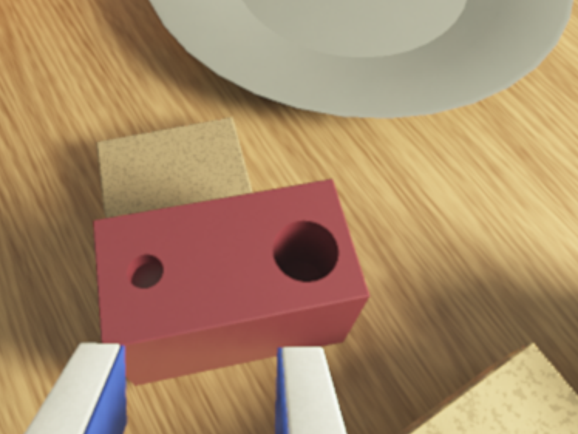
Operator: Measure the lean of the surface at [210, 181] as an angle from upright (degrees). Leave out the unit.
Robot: 90
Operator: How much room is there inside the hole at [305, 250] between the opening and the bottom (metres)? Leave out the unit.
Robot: 0.035
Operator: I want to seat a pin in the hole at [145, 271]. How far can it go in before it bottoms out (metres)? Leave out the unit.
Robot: 0.007
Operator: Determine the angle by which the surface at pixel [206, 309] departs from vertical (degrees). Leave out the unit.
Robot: 90
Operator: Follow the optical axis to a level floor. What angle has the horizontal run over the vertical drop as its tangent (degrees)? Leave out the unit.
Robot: 26
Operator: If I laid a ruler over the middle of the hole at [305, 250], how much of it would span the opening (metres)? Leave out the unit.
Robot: 0.021
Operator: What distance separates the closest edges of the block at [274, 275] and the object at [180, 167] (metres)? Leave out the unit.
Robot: 0.015
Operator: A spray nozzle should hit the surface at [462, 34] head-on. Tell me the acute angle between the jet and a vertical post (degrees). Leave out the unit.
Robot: 19
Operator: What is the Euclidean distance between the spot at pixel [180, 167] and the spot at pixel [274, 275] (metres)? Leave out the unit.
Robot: 0.087
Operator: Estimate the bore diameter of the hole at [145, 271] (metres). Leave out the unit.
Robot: 0.011
